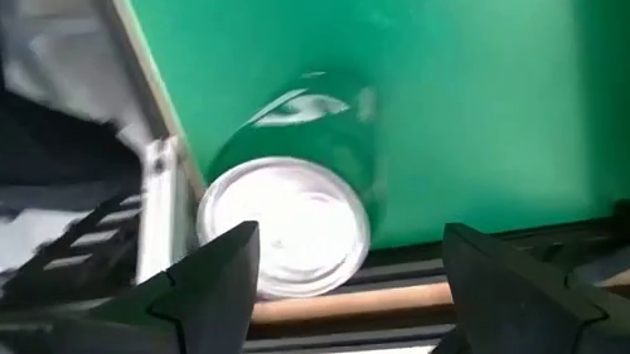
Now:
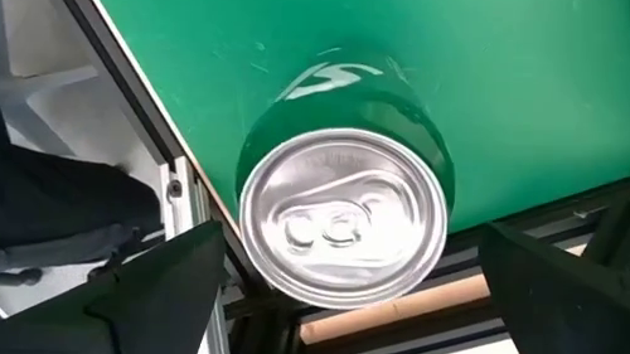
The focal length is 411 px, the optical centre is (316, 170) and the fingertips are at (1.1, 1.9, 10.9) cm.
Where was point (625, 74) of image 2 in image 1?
[565, 135]
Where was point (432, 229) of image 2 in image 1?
[356, 245]
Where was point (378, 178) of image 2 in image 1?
[321, 199]
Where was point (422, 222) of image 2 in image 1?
[348, 238]
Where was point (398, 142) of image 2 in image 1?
[340, 178]
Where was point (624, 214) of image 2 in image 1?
[541, 256]
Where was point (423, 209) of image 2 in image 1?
[353, 228]
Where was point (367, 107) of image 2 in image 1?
[321, 143]
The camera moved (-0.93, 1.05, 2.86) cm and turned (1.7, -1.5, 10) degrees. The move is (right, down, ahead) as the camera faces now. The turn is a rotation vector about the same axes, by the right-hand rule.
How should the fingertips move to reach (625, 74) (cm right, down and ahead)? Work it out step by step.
Same point in image 1: (565, 135)
Lens distortion: small
Corrected for the turn = (565, 135) rotated by (-1.7, 1.5, -10) degrees = (570, 103)
Disparity in x = 570 - 625 = -55 px
Pixels from centre = 570 - 316 = 254 px
Depth = (focal length * move right - pixels from centre * move ahead) / disparity = (411 * (-0.93) - 254 * 2.86) / (-55) = (-382.23 - 726.44) / (-55) = -1108.67 / (-55) = 20.2 cm
Right of the camera ≈ 15.4 cm
Down from the camera ≈ -4.7 cm
From the fingertips = (right, down, depth) - fingertips = (15.4, -4.7, 20.2) - (1.1, 1.9, 10.9) = (14.3, -6.6, 9.3) cm
Between the fingers? no
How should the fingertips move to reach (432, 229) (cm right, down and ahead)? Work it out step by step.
Same point in image 1: (356, 245)
Lens distortion: small
Corrected for the turn = (356, 245) rotated by (-1.7, 1.5, -10) degrees = (381, 249)
Disparity in x = 381 - 432 = -51 px
Pixels from centre = 381 - 316 = 65 px
Depth = (focal length * move right - pixels from centre * move ahead) / disparity = (411 * (-0.93) - 65 * 2.86) / (-51) = (-382.23 - 185.9) / (-51) = -568.13 / (-51) = 11.1 cm
Right of the camera = (x - centre x) * depth / focal length = (432 - 316) * 11.1 / 411 = 3.1 cm
Down from the camera = (y - centre y) * depth / focal length = (229 - 170) * 11.1 / 411 = 1.6 cm
From the fingertips = (right, down, depth) - fingertips = (3.1, 1.6, 11.1) - (1.1, 1.9, 10.9) = (2.0, -0.3, 0.2) cm
Between the fingers? maybe
